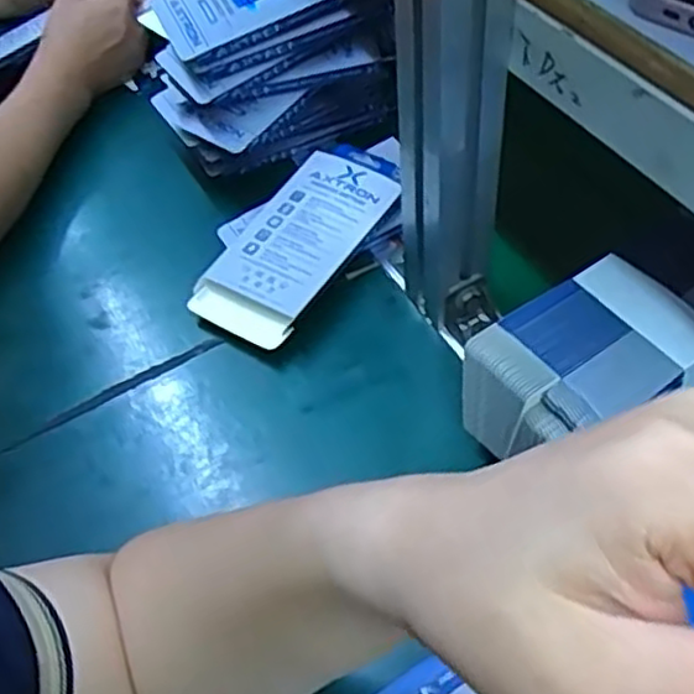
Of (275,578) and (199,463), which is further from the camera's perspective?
(199,463)

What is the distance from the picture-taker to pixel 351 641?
0.25 metres

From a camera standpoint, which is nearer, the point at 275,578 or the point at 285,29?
the point at 275,578

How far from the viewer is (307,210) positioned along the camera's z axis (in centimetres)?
55.5

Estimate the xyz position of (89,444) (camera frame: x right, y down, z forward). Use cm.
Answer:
(-15.6, 5.9, 49.3)

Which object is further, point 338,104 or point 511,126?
point 338,104

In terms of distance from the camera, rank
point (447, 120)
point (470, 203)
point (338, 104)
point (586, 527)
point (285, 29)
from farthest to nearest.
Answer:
point (338, 104), point (285, 29), point (470, 203), point (447, 120), point (586, 527)

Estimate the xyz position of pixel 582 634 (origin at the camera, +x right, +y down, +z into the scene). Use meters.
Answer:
(0.043, 0.052, 0.149)

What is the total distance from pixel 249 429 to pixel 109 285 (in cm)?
16.4

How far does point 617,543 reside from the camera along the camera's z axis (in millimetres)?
145

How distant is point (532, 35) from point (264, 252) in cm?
24.0

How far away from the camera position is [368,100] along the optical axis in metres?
0.60

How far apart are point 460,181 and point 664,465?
32.5 cm

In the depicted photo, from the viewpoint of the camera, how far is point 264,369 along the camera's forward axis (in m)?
0.52

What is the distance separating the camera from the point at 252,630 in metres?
0.27

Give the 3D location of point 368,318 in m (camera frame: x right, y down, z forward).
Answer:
(0.014, -0.019, 0.534)

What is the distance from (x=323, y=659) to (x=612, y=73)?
0.25 m

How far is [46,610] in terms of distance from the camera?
30.4 centimetres

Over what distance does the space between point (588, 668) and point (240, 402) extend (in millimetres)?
374

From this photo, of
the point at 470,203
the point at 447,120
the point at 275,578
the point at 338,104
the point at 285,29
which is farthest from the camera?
the point at 338,104

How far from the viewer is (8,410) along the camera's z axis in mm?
521

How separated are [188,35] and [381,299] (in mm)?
229

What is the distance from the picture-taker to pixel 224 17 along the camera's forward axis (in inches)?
21.91
